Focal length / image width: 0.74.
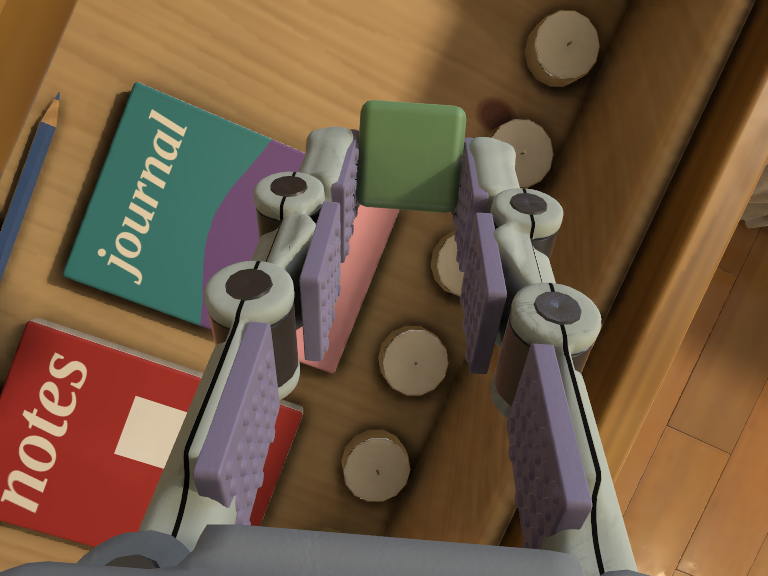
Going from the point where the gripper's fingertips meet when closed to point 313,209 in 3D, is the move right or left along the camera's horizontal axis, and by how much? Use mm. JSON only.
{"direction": "left", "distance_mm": 20}

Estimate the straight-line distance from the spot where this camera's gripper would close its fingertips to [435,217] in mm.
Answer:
188

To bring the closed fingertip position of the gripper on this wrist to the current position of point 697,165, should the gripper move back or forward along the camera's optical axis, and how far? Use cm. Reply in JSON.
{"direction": "forward", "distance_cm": 7.9}

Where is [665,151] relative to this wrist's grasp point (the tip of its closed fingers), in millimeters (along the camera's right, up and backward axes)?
(106, 35, -89)

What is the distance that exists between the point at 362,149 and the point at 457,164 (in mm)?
24

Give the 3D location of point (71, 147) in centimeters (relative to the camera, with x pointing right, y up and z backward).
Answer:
(-16.1, 7.2, -29.5)

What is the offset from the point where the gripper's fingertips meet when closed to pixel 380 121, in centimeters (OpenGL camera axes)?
(-0.6, 2.1, 0.0)

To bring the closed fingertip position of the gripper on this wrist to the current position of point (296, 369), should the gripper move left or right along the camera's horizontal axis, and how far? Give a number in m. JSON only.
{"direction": "left", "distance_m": 0.022}

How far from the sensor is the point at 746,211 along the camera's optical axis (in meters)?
0.95

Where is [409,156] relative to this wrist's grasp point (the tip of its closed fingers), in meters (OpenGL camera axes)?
(0.001, 0.013, -0.001)

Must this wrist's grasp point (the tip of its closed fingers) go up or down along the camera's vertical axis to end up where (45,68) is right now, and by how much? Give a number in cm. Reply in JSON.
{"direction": "up", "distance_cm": 2.4}

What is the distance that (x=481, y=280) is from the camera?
0.11 meters

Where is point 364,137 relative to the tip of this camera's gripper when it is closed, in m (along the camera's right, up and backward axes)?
(-0.010, 0.018, -0.001)

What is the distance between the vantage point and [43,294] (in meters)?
0.30

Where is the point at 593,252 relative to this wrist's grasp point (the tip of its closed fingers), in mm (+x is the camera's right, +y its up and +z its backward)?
(84, -4, -105)

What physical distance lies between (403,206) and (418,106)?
2.4 cm

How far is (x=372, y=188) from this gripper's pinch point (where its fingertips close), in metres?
0.01

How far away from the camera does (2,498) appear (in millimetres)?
295

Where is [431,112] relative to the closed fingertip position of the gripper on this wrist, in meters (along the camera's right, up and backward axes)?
(0.006, 0.023, 0.001)

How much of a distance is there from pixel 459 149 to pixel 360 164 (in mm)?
24
